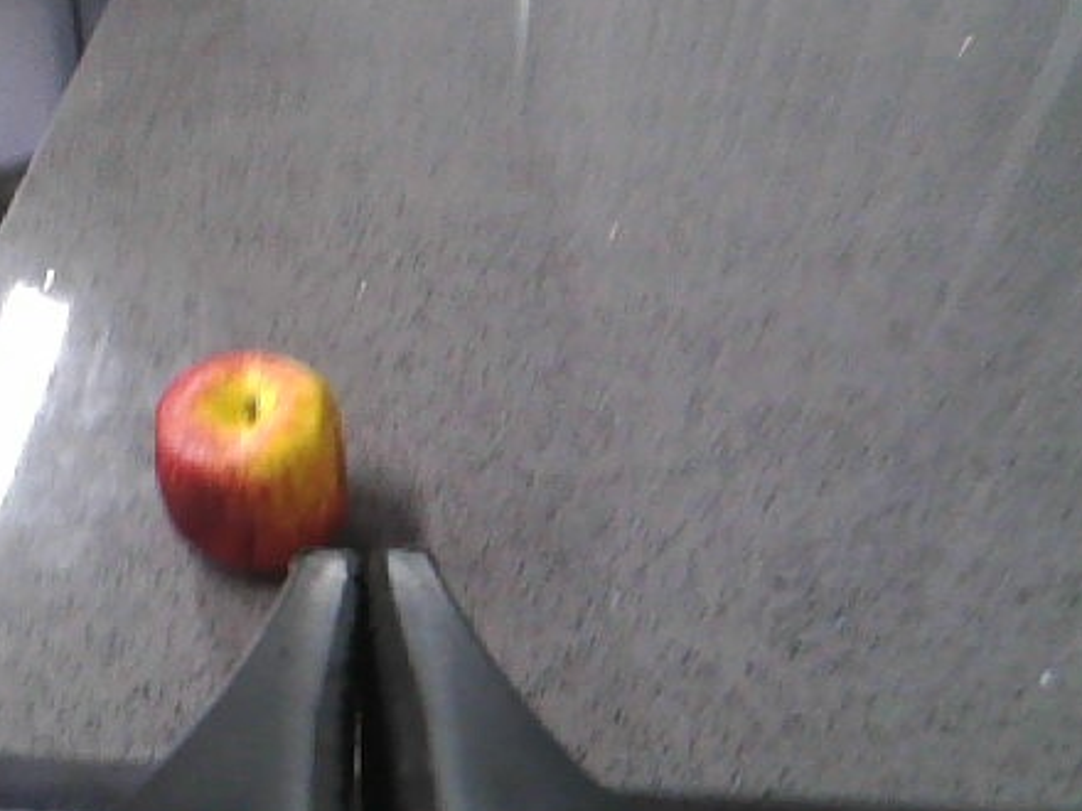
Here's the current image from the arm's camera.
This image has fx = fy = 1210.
the apple width estimate = 0.07m
the apple depth estimate = 0.41m
